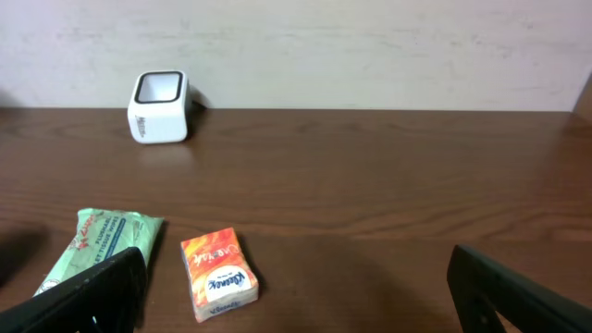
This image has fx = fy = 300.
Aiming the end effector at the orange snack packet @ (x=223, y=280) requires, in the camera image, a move down.
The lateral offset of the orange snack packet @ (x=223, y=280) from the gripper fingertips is 5.7 cm left.
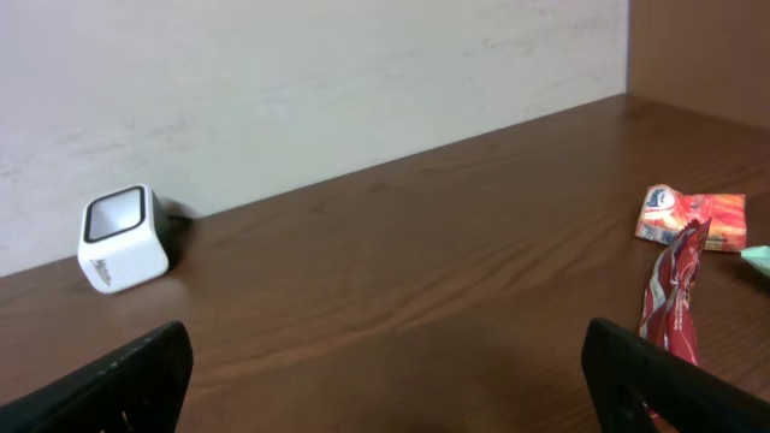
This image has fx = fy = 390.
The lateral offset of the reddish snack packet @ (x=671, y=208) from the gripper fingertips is 23.9 cm right.
